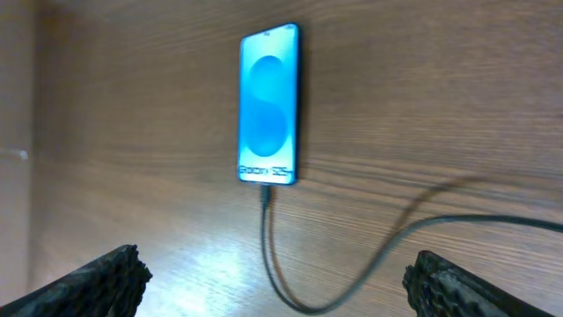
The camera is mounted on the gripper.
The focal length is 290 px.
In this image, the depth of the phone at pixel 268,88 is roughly 0.293 m.
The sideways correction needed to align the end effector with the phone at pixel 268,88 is 0.012 m left.
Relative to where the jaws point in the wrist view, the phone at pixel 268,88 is 0.014 m up.
